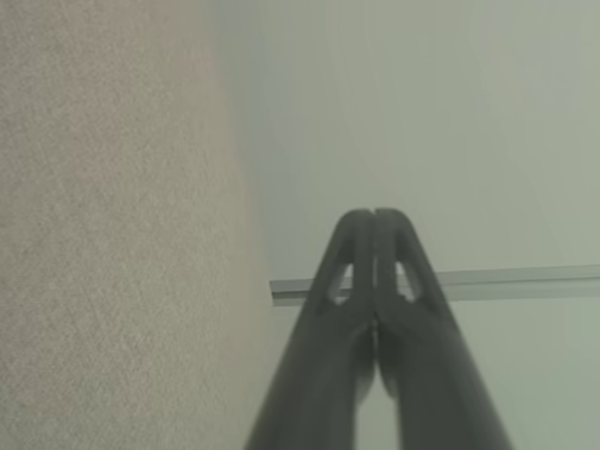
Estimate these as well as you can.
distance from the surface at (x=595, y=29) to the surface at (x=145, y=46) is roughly 54.1 cm
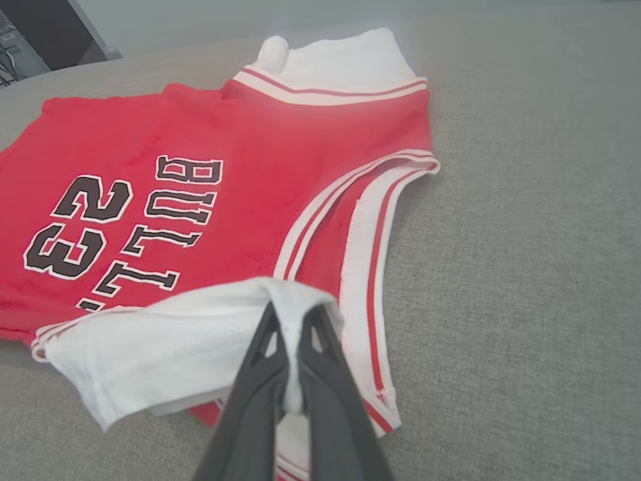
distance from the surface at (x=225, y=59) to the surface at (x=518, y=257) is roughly 35.4 cm
